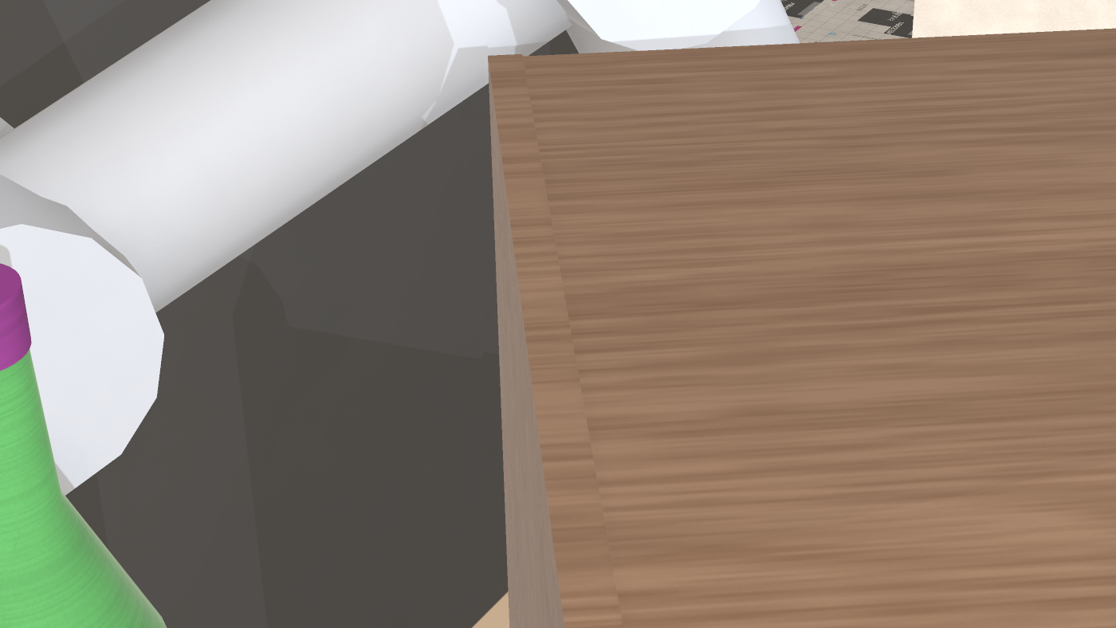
Can you tell if the spot at pixel <988, 145> is closer to the camera than the spot at pixel <956, 9>?
yes
What is the direct line distance between the spot at pixel <104, 569> and the spot at pixel <512, 617>? (Unit: mm)
Straight line: 150mm.
For this photo, is the spot at pixel <1078, 587> or the spot at pixel <1069, 67> closer to the camera?
It's the spot at pixel <1078, 587>.
